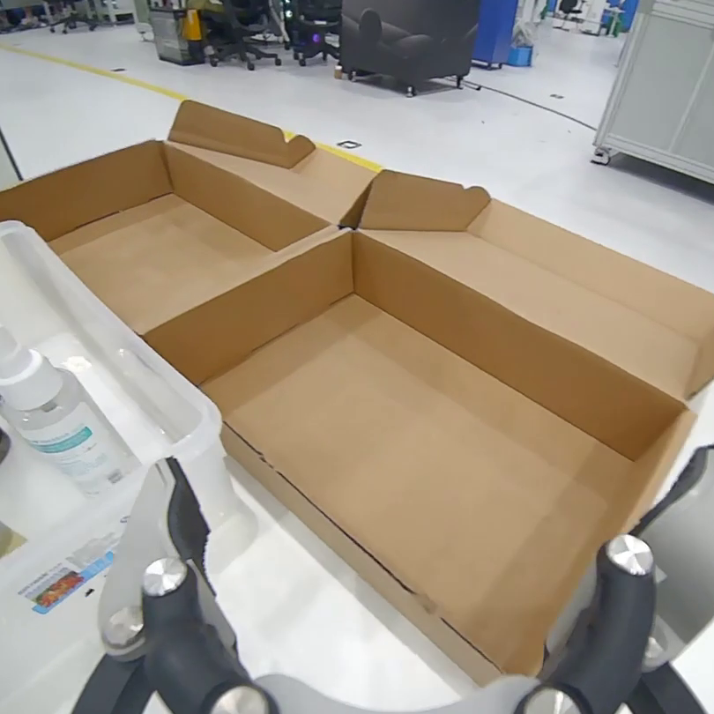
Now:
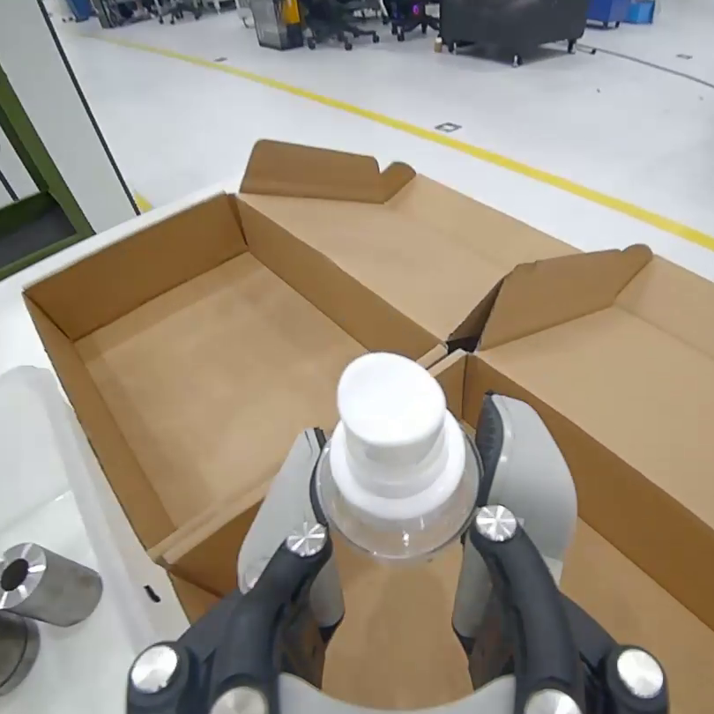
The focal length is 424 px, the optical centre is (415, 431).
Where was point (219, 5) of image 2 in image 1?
[115, 18]
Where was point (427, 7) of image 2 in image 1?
[327, 37]
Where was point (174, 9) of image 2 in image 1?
[66, 19]
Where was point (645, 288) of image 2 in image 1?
[487, 219]
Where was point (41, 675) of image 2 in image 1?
[14, 467]
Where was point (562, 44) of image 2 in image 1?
[451, 80]
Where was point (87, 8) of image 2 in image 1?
out of view
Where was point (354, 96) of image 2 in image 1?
[257, 111]
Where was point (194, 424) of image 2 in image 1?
[136, 301]
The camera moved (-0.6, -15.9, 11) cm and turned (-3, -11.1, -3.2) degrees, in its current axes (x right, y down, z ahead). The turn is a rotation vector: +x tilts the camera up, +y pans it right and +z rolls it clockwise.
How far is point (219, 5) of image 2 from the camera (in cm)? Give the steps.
Match in image 1: (115, 18)
Lens distortion: too large to triangulate
Estimated depth ≈ 463.8 cm
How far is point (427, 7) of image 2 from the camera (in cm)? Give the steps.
Match in image 1: (327, 37)
Lens distortion: too large to triangulate
Estimated depth ≈ 355.3 cm
